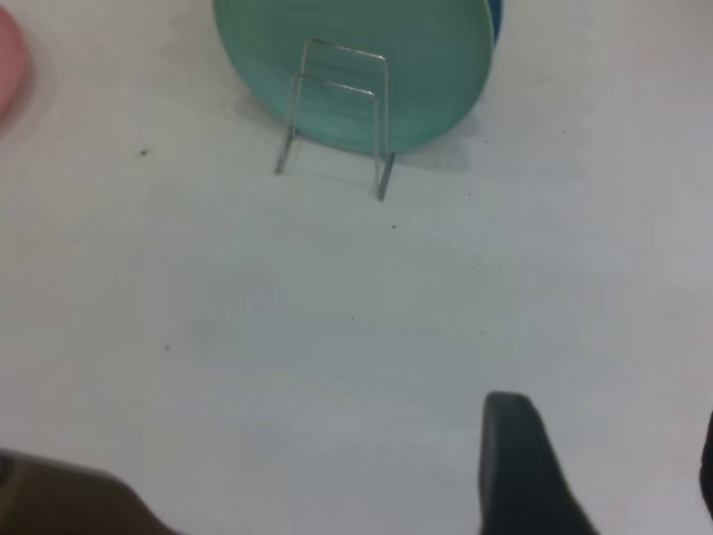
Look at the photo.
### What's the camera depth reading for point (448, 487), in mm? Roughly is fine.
In this image, the depth of point (448, 487) is roughly 418 mm.

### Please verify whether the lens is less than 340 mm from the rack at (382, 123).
no

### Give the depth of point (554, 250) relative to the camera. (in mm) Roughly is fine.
Looking through the camera, point (554, 250) is about 515 mm away.

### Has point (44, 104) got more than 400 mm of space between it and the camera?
yes

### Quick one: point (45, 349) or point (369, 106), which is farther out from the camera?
Depth comparison of point (369, 106) and point (45, 349): the farther is point (369, 106).

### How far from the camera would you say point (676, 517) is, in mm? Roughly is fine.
Point (676, 517) sits 417 mm from the camera.

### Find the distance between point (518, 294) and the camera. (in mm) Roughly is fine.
Point (518, 294) sits 493 mm from the camera.

